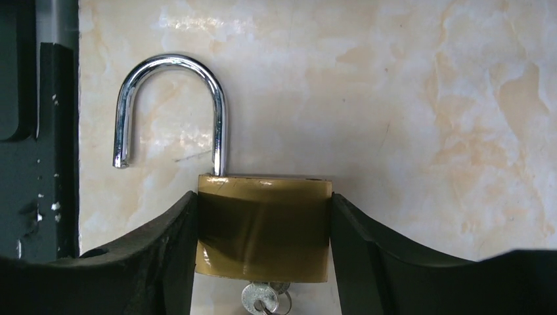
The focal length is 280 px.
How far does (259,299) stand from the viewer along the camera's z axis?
14.3 cm

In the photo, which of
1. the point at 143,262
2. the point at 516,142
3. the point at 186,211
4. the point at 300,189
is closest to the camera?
the point at 143,262

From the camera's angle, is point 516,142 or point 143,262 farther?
point 516,142

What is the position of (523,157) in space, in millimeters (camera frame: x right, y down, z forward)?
(142, -1, 163)

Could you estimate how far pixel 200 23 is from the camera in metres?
0.145

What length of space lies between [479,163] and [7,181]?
0.253 m

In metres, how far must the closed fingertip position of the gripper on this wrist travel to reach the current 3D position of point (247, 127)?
0.040

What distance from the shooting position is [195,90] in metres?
0.148

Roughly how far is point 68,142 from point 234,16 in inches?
4.24

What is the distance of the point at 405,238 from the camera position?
8.7 centimetres

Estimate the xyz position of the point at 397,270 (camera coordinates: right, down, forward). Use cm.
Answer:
(2.7, 2.5, 6.5)

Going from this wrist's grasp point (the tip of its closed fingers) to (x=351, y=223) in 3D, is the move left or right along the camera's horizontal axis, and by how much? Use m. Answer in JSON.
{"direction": "right", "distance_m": 0.030}

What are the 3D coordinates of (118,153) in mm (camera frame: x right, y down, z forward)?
(-82, -3, 145)

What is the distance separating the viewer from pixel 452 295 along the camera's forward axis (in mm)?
50

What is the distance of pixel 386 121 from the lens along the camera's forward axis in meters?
0.156

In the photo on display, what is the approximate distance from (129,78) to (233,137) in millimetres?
60

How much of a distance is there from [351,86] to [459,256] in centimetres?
11.8

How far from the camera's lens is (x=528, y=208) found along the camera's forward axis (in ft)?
0.544

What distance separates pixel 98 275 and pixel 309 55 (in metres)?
0.134

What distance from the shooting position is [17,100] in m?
0.134

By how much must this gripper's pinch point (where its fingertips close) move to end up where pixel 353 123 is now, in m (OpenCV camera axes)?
(0.044, -0.040, 0.006)

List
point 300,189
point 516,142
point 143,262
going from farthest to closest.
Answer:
point 516,142, point 300,189, point 143,262

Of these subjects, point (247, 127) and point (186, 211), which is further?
point (247, 127)

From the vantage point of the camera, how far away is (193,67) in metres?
0.146

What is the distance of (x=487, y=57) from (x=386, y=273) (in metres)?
0.151

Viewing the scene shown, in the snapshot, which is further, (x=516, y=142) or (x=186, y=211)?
(x=516, y=142)

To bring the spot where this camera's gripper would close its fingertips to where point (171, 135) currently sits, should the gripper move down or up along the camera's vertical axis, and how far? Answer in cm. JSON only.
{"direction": "up", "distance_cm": 3.3}
